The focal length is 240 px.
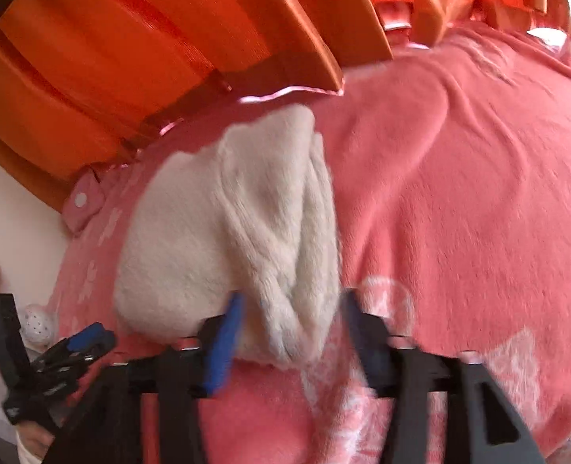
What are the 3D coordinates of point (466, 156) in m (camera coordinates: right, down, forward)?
(0.189, -0.080, 0.196)

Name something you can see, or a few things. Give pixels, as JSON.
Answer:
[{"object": "white wall", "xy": [14, 215]}]

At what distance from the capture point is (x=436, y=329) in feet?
0.474

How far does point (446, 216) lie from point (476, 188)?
0.048 m

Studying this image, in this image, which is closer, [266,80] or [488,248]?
[488,248]

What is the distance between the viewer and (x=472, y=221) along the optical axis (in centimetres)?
16.8

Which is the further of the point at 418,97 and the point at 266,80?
the point at 266,80

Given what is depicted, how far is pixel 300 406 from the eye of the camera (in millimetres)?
157

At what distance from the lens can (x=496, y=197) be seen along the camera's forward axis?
165mm

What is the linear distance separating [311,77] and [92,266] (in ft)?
2.024

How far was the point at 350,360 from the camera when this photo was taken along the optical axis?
6.13 inches

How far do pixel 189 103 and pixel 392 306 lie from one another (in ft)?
1.950

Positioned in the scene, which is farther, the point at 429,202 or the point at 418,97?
the point at 418,97

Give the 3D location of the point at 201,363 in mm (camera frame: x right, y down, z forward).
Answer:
(-29, 45, 71)

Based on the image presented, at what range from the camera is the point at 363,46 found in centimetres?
32.3

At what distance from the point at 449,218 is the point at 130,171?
0.714m

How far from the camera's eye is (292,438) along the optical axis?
0.467 ft

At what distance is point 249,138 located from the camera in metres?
0.229
